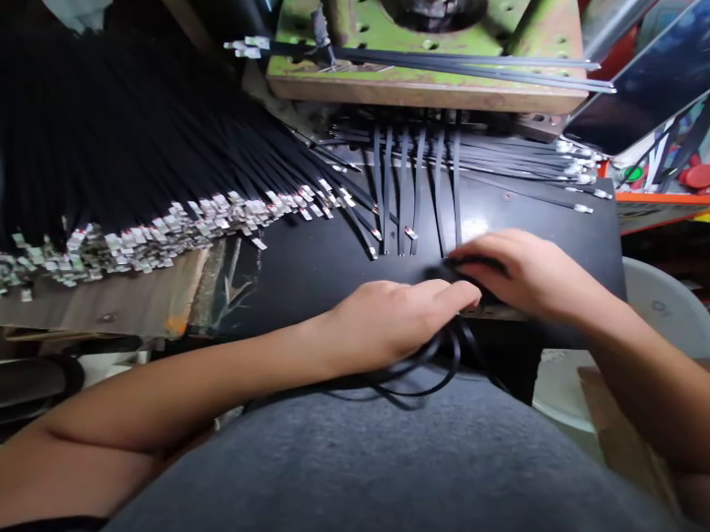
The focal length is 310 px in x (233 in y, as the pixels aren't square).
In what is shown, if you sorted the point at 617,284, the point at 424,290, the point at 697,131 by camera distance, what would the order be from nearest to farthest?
the point at 424,290, the point at 617,284, the point at 697,131

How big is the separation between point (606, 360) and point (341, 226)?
284 mm

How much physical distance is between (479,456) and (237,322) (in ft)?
0.82

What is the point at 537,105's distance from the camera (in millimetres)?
235

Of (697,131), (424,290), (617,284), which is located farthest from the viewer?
(697,131)

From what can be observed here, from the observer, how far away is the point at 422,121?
325 millimetres

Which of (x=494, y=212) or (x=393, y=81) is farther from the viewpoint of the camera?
(x=494, y=212)

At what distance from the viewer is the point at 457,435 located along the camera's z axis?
195mm

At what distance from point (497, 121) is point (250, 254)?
0.34 metres

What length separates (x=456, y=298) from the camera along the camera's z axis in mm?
217

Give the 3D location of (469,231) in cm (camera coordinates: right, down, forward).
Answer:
(12.9, -5.1, 33.1)

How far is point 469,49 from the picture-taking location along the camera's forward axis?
0.23 meters

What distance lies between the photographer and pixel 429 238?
0.33 m

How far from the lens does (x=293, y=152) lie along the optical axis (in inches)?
13.27

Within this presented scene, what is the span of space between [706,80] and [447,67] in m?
0.24

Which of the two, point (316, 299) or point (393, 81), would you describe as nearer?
point (393, 81)

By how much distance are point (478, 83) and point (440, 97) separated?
32 mm

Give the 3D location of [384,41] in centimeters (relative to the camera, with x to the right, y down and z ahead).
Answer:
(2.5, -24.9, 23.9)

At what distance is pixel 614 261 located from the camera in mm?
313

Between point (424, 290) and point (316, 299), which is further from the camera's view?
point (316, 299)

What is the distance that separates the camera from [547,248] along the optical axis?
0.23 m

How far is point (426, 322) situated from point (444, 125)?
0.29 meters

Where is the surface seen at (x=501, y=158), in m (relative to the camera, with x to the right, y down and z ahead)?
(0.176, -0.172, 0.344)
